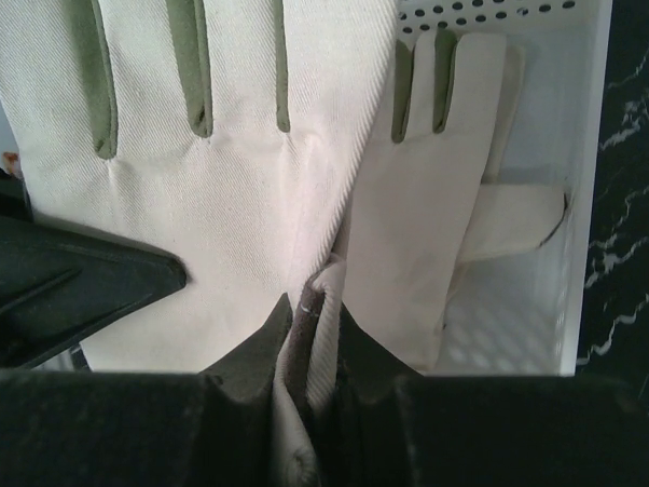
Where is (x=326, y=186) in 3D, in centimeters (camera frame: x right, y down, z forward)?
(0.0, -1.5, 11.1)

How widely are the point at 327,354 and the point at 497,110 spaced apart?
27.6 cm

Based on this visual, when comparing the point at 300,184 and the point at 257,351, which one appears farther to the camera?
the point at 300,184

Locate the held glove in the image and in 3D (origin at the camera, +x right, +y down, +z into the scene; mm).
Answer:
(223, 145), at (-32, -31, 135)

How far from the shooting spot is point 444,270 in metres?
0.270

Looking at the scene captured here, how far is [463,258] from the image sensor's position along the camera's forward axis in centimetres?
27.4

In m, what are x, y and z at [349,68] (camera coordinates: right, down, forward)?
(0.006, -0.042, 0.103)

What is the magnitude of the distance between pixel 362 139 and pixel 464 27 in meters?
0.293

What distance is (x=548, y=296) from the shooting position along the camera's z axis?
0.877ft

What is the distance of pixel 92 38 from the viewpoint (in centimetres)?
12.9

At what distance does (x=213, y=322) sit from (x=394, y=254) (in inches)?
6.63

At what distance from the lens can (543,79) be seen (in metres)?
0.303

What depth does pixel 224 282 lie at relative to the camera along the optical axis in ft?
0.514

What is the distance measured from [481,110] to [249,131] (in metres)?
0.228

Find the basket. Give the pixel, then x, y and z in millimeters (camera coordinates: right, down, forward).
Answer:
(584, 198), at (150, -26, 243)

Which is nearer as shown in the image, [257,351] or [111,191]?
[257,351]

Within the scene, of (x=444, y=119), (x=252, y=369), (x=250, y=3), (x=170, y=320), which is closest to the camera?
(x=252, y=369)

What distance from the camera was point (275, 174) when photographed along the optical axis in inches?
5.33

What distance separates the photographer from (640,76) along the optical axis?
28.3 cm
